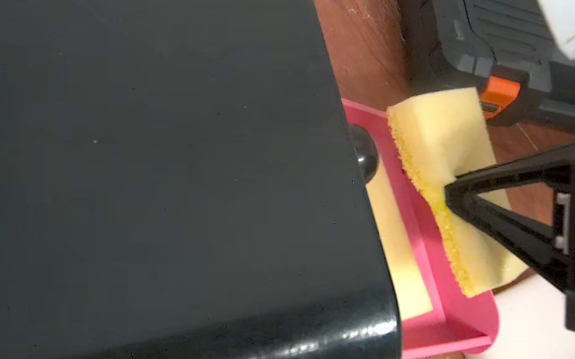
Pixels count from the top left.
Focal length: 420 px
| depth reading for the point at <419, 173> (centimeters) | 29 |
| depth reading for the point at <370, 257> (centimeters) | 14 |
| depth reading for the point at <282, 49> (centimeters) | 17 |
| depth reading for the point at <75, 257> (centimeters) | 12 |
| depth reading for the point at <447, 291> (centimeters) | 32 |
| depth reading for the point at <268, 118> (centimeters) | 16 |
